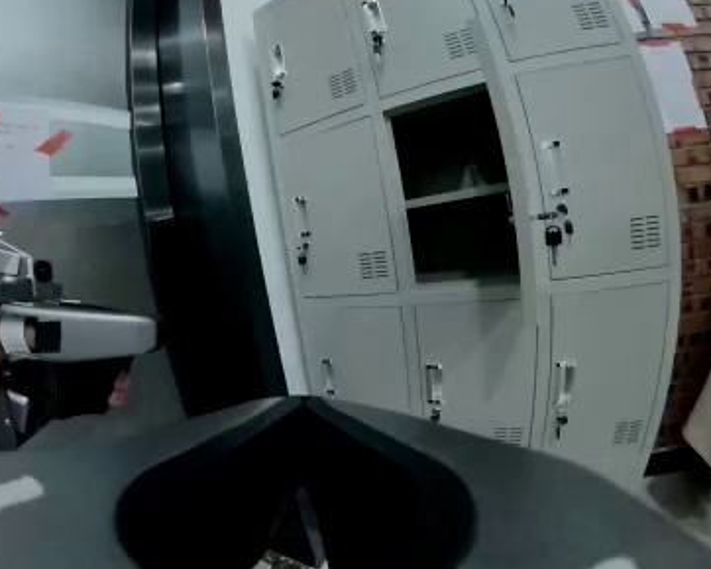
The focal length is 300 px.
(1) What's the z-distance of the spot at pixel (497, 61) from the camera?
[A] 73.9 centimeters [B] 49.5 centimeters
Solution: B
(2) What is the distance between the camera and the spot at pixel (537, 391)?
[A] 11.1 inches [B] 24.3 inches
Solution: B
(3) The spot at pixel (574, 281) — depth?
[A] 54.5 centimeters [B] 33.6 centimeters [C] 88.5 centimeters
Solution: A
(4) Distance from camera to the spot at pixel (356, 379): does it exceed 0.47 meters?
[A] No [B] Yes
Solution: B
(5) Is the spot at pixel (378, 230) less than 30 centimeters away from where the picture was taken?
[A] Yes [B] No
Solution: B
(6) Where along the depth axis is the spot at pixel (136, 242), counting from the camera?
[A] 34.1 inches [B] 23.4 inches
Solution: B
